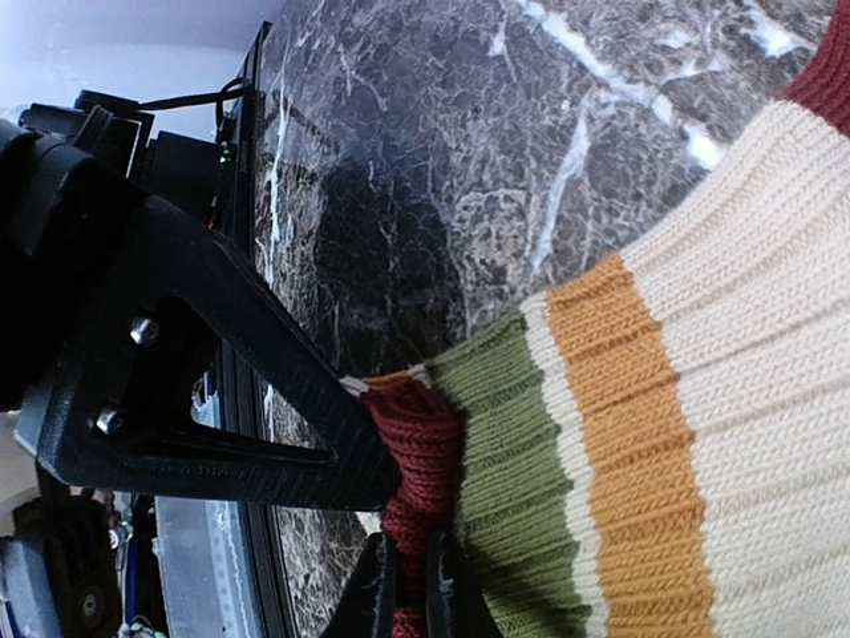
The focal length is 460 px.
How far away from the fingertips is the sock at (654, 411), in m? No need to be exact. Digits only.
0.06
